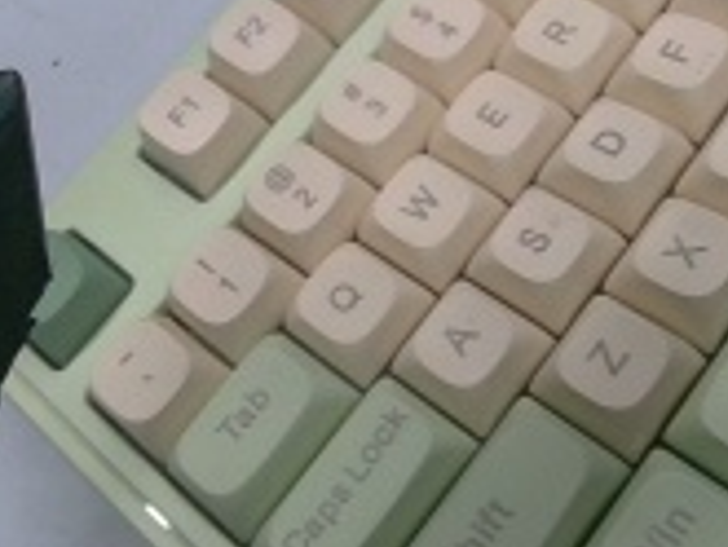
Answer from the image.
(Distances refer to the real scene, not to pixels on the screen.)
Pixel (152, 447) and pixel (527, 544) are six centimetres apart.
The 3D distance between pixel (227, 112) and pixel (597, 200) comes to six centimetres.
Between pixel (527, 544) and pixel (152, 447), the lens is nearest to pixel (527, 544).
